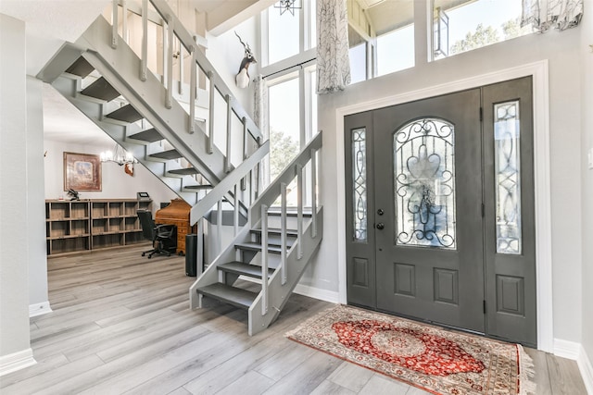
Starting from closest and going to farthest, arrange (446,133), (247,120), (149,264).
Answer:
(446,133) → (247,120) → (149,264)

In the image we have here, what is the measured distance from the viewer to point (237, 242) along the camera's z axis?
11.3ft

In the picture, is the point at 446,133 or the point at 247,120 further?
the point at 247,120

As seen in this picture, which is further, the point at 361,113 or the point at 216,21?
the point at 216,21

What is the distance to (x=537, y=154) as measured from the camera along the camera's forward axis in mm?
2229

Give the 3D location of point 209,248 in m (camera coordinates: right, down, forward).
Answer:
(-1.38, 0.81, 4.70)

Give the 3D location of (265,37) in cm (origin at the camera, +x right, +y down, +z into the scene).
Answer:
(-54, -277, 510)

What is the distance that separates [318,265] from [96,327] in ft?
7.45

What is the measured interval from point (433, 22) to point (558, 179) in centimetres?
181

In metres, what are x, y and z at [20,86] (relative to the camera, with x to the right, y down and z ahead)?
(-1.97, -0.79, 2.11)

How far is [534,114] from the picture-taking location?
2.25 meters

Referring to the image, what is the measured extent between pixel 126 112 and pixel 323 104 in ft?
7.19

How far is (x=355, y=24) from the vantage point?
3369 mm

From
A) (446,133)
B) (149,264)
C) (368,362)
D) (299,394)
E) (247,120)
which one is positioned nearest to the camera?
(299,394)

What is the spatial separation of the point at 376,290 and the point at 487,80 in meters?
2.16

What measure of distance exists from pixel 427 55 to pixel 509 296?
7.31ft

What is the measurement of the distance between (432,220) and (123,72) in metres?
3.18

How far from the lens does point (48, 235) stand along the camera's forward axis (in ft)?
20.7

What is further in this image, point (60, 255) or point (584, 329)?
point (60, 255)

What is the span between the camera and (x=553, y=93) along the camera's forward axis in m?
2.18

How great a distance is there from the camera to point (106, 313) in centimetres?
306

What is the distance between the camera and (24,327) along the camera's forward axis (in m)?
2.12

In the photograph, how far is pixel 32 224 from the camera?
10.1ft
